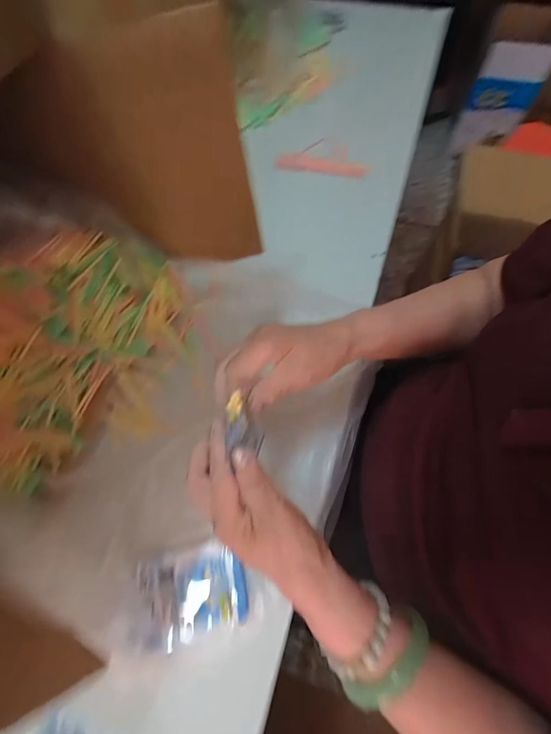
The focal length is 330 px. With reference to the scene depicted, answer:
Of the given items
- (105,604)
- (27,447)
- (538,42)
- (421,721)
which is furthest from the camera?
(538,42)

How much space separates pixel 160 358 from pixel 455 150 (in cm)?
158.9

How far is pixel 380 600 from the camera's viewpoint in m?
0.246

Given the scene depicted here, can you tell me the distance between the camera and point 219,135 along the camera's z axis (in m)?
0.336

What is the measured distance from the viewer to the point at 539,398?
212mm

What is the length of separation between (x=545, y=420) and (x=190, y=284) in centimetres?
38.6

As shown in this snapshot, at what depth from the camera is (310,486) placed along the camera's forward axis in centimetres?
33.8

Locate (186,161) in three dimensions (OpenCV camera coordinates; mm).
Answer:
(-105, -242, 386)

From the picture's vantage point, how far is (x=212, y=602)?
0.307 m

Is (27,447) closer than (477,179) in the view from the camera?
Yes

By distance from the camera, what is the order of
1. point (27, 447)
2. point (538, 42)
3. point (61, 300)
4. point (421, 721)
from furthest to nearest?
point (538, 42) > point (61, 300) > point (27, 447) > point (421, 721)

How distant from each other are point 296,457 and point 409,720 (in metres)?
0.198

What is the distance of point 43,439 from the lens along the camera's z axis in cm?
34.7

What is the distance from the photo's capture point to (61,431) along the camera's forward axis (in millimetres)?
356

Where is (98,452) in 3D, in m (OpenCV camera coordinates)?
(-0.192, 0.093, 0.355)

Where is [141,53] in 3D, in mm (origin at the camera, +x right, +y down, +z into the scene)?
(-112, -263, 275)

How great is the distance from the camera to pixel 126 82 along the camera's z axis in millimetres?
298

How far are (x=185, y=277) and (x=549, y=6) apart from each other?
1858mm

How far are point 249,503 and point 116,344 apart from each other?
0.881 feet

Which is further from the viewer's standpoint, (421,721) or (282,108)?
(282,108)

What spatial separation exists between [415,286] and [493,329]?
3.695 ft

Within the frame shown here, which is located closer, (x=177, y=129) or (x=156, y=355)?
(x=177, y=129)

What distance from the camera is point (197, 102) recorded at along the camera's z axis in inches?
11.66
